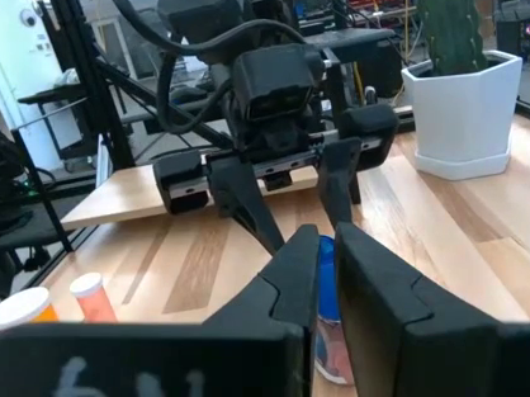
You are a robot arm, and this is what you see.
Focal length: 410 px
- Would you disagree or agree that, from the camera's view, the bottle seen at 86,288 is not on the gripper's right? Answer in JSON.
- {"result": "agree"}
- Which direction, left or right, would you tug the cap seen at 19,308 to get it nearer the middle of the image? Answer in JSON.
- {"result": "right"}
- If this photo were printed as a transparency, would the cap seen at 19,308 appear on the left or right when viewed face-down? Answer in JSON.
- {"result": "right"}
